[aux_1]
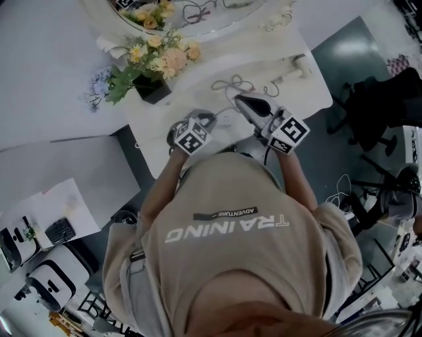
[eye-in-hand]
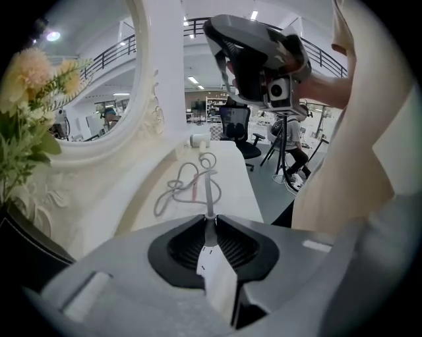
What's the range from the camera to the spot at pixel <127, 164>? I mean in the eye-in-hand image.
It's 26.2 cm away.

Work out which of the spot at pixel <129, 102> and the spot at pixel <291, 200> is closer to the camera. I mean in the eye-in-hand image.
The nearer one is the spot at pixel <129, 102>.

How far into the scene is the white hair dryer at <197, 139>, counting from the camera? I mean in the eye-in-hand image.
56.6 cm or so.

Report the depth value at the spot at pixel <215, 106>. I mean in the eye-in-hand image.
About 430.1 cm.

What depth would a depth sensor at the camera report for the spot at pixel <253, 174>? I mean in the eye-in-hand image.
Around 173.8 cm.

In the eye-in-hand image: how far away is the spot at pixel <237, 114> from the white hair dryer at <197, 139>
Just about 123.4 cm.

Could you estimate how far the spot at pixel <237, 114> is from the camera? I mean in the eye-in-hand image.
It's roughly 146.1 cm from the lens.

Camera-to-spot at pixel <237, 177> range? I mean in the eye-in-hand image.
Around 36.8 cm.

